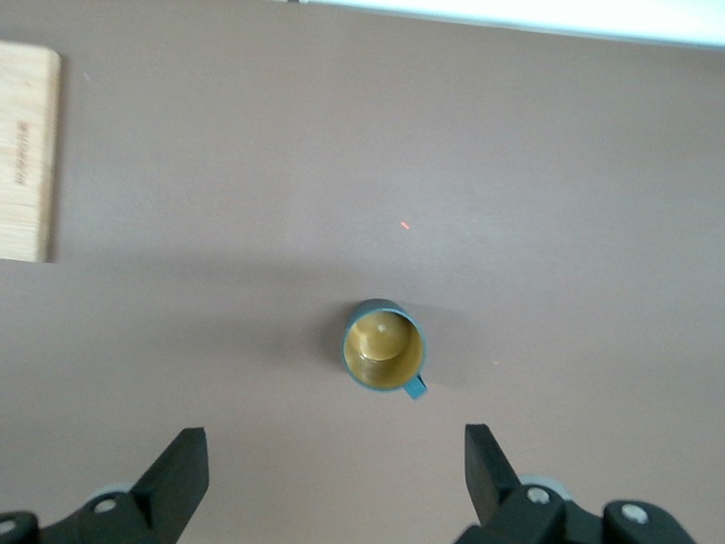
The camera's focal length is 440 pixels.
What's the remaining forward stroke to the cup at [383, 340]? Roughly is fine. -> 0.34 m.
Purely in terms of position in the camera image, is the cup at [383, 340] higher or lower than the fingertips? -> Higher.
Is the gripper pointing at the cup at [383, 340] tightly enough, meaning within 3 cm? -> No.
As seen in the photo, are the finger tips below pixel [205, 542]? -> No.
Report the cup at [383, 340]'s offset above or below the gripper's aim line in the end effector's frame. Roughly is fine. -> 0.06 m down.
